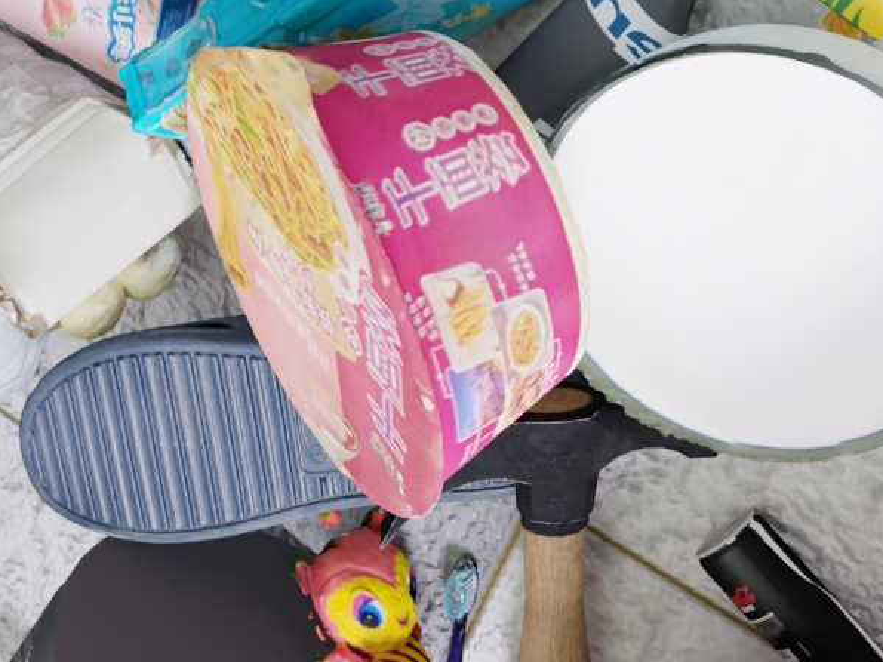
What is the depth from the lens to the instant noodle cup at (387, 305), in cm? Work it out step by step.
Edges: (216, 47), (418, 517)
True span across the view: about 18.3 cm
Span in pixels = sqrt((418 - 216)^2 + (517 - 47)^2) = 512 px
Focal length: about 1360 px
Distance = focal length * true span / span in pixels = 1360 * 18.3 / 512 = 48.6 cm
